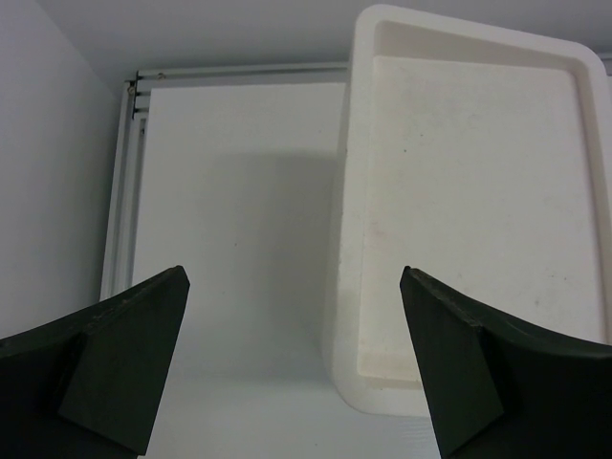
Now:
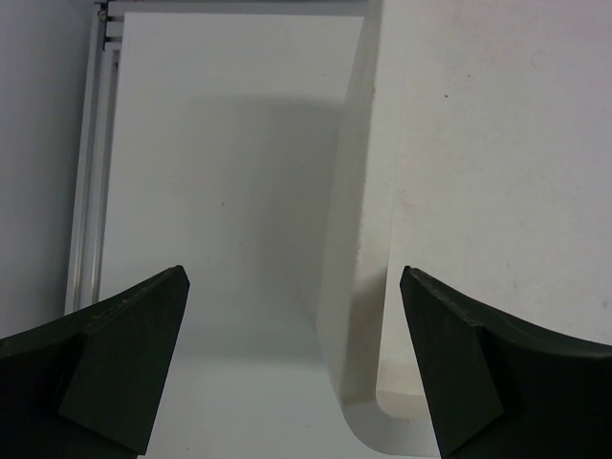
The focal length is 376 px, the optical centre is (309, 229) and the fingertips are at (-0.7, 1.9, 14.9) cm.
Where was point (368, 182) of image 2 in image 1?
[345, 216]
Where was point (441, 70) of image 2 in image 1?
[400, 132]
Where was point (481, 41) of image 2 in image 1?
[429, 109]
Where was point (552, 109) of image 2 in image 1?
[486, 157]
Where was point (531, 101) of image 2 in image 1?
[470, 152]
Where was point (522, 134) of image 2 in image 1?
[465, 177]
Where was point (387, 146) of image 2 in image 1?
[358, 190]
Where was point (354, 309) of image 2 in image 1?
[338, 309]
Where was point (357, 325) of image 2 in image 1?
[341, 321]
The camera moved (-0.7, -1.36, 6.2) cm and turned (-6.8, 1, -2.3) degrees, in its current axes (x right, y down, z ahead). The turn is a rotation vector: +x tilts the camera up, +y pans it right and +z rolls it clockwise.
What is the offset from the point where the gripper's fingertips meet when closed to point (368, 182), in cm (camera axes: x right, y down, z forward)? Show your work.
Same point in image 1: (345, 216)
Lens distortion: small
With the camera's turn undone = (345, 216) rotated by (6.8, -1, 2.3) degrees = (340, 172)
Disparity in x = 340 - 368 = -28 px
Pixels from centre = 340 - 309 = 31 px
Depth = (focal length * move right - pixels from centre * move ahead) / disparity = (376 * (-0.7) - 31 * 6.2) / (-28) = (-263.2 - 192.2) / (-28) = -455.4 / (-28) = 16.3 cm
Right of the camera = (x - centre x) * depth / focal length = (368 - 309) * 16.3 / 376 = 2.6 cm
Down from the camera = (y - centre y) * depth / focal length = (182 - 229) * 16.3 / 376 = -2.0 cm
Offset = (right, down, depth) - fingertips = (2.6, -2.0, 16.3) - (-0.7, 1.9, 14.9) = (3.3, -3.9, 1.4) cm
Is that point where the fingertips would close? no
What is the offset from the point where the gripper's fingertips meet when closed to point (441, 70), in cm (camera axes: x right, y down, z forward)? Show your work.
Same point in image 1: (400, 132)
Lens distortion: small
With the camera's turn undone = (400, 132) rotated by (6.8, -1, 2.3) degrees = (401, 87)
Disparity in x = 401 - 441 = -40 px
Pixels from centre = 401 - 309 = 92 px
Depth = (focal length * move right - pixels from centre * move ahead) / disparity = (376 * (-0.7) - 92 * 6.2) / (-40) = (-263.2 - 570.4) / (-40) = -833.6 / (-40) = 20.8 cm
Right of the camera = (x - centre x) * depth / focal length = (441 - 309) * 20.8 / 376 = 7.3 cm
Down from the camera = (y - centre y) * depth / focal length = (70 - 229) * 20.8 / 376 = -8.8 cm
Offset = (right, down, depth) - fingertips = (7.3, -8.8, 20.8) - (-0.7, 1.9, 14.9) = (8.0, -10.7, 5.9) cm
Is that point where the fingertips would close? no
